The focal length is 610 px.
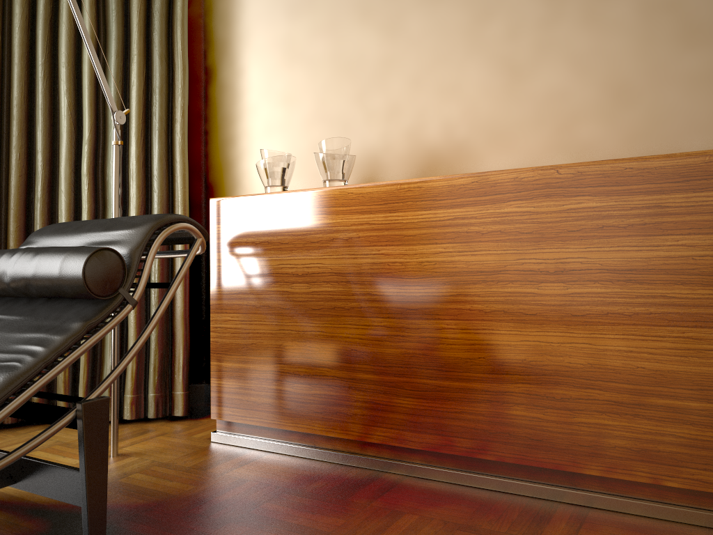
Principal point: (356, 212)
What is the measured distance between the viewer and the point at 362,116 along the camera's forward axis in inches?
98.8

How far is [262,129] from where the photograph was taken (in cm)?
277

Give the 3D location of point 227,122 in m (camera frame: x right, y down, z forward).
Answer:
(-0.61, -0.42, 2.88)

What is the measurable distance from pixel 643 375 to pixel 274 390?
3.84ft

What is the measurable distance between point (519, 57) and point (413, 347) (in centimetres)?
109

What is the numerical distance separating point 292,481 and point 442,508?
474 millimetres

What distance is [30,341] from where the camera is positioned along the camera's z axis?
4.78 ft

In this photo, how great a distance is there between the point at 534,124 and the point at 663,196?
688 mm

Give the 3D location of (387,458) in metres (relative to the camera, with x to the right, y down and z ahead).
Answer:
(0.10, 0.77, 1.91)

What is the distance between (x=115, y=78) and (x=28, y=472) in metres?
1.68

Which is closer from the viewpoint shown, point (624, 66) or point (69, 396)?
point (69, 396)

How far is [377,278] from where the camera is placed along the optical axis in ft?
6.34

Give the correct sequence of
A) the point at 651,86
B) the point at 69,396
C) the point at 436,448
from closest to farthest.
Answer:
1. the point at 69,396
2. the point at 436,448
3. the point at 651,86

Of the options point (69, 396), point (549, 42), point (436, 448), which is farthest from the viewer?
point (549, 42)

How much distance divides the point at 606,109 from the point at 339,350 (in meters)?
1.18

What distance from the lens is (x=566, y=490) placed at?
63.9 inches

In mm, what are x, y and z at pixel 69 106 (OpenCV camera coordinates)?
(-1226, -453, 2632)

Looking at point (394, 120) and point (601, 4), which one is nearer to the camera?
point (601, 4)

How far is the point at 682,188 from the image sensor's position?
1.51 metres

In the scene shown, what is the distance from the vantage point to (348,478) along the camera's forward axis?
1.84m

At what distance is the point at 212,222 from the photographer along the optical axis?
7.55ft

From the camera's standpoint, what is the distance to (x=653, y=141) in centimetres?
195
